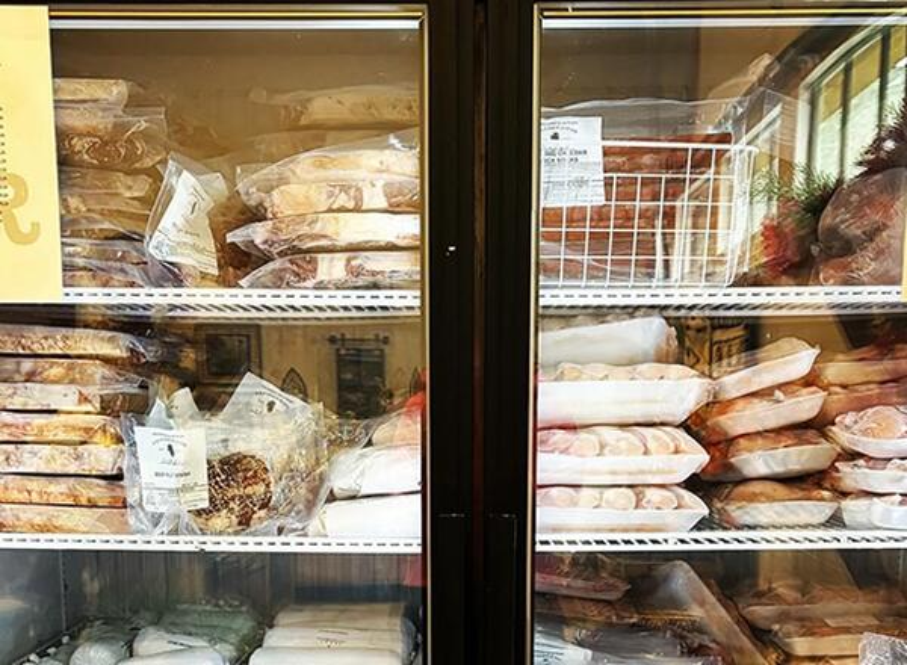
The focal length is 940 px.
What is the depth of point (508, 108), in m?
1.24
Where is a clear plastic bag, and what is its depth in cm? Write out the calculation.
Pixel: (328, 233)
Edge pixels: (227, 239), (419, 228)
Size in pixels = sqrt((419 - 227)^2 + (239 - 228)^2) = 192 px
Physical size: about 29.1 cm
Distance = focal length * physical size / size in pixels = 940 * 29.1 / 192 = 142.5 cm
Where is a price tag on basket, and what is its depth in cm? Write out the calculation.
Pixel: (572, 162)
Edge pixels: (570, 118), (573, 204)
Size in pixels = sqrt((573 - 570)^2 + (204 - 118)^2) = 86 px
Physical size: about 12.9 cm
Distance = focal length * physical size / size in pixels = 940 * 12.9 / 86 = 141.0 cm
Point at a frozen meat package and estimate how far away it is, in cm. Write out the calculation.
Pixel: (620, 395)
Edge pixels: (538, 398), (712, 389)
Size in pixels = sqrt((712 - 538)^2 + (398 - 389)^2) = 174 px
Physical size: about 26.4 cm
Distance = focal length * physical size / size in pixels = 940 * 26.4 / 174 = 142.6 cm
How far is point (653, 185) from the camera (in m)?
1.44
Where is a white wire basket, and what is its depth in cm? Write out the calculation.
Pixel: (653, 218)
Edge pixels: (540, 251), (749, 191)
Size in pixels = sqrt((749 - 540)^2 + (251 - 191)^2) = 217 px
Physical size: about 33.4 cm
Distance = focal length * physical size / size in pixels = 940 * 33.4 / 217 = 144.7 cm
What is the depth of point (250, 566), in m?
1.69
